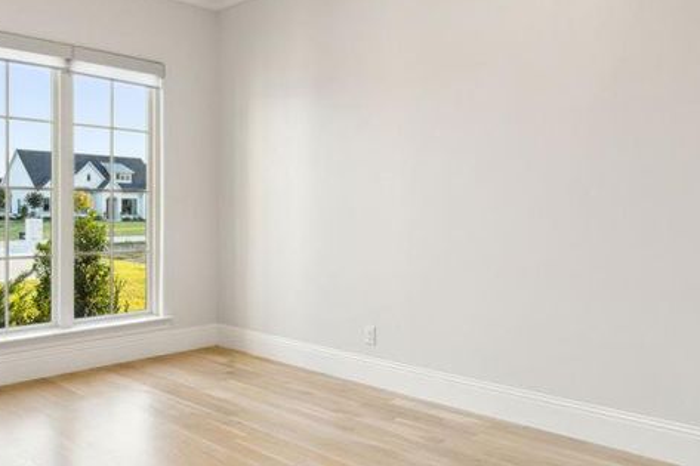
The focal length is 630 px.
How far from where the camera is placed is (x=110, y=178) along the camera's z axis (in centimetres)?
481

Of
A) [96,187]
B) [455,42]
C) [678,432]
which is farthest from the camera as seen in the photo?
[96,187]

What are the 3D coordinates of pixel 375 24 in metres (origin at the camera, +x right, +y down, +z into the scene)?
(0.15, -1.44, 4.35)

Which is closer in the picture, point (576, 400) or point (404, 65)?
point (576, 400)

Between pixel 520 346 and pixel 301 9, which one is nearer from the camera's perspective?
pixel 520 346

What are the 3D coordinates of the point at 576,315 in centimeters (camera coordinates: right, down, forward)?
(118, 44, 354)

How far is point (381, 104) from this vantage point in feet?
14.2

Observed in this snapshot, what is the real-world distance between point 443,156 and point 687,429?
191 centimetres

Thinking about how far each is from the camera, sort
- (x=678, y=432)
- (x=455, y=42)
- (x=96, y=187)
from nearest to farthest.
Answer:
(x=678, y=432), (x=455, y=42), (x=96, y=187)

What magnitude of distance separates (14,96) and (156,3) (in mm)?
1440

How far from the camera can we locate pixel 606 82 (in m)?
3.42

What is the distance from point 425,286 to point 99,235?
2.56m

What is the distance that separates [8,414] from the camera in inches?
136

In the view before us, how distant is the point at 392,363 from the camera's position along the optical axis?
14.0 feet

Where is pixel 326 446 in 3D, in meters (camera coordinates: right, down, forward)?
(-0.14, 1.08, 3.22)

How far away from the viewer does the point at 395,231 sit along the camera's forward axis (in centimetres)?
427

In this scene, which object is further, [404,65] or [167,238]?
[167,238]

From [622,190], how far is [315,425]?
6.66 ft

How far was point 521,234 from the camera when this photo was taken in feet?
12.2

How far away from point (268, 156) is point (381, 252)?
53.6 inches

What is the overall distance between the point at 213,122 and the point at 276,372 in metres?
2.28

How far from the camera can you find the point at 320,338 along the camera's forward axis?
15.5ft

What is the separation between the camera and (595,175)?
3472mm
